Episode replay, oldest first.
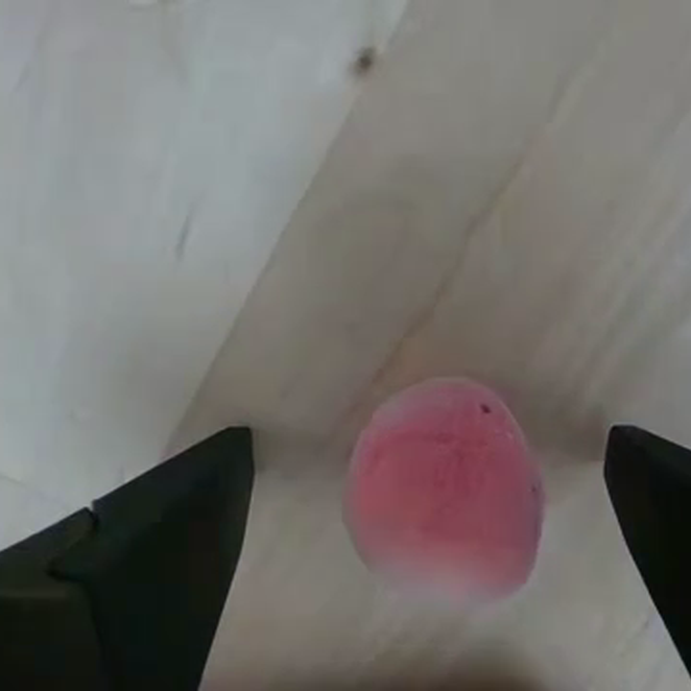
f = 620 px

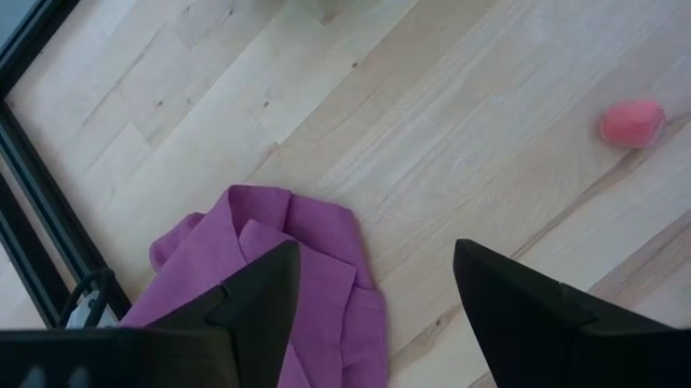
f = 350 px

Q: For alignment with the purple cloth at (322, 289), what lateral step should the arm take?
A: left by 0.029 meters
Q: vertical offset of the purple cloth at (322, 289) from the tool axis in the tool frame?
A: down by 0.091 meters
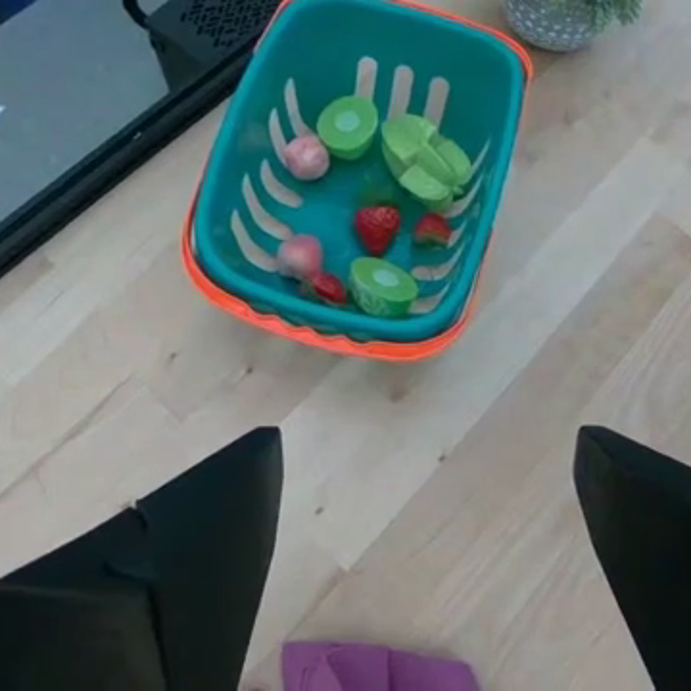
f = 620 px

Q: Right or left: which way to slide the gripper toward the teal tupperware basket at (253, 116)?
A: left
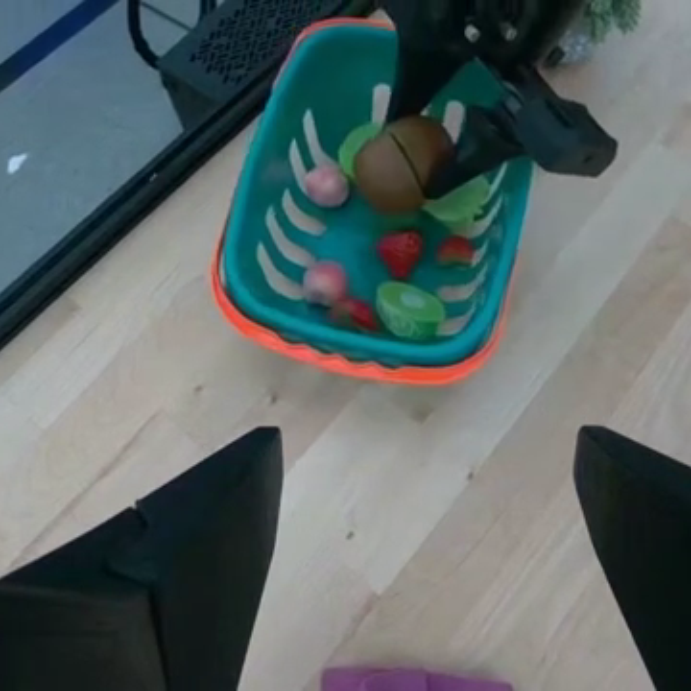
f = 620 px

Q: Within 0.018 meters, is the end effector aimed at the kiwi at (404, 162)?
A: no
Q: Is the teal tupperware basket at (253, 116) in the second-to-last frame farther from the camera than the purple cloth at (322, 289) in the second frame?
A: yes
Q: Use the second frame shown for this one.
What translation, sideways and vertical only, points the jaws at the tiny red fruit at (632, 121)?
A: right by 0.162 meters, up by 0.027 meters
